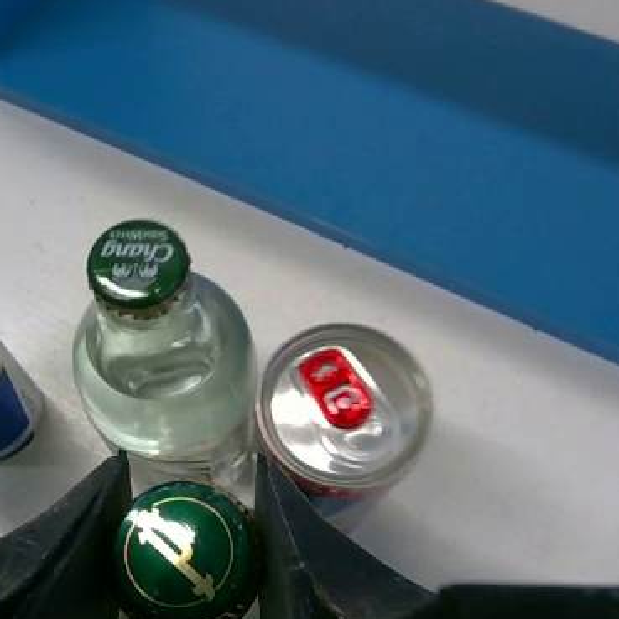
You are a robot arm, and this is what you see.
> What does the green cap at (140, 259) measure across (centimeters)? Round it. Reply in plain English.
Around 3 centimeters, I'd say.
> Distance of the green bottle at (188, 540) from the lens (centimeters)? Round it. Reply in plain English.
It's roughly 10 centimeters from the lens.
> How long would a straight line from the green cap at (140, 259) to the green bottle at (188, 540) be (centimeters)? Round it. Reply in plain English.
Around 10 centimeters.
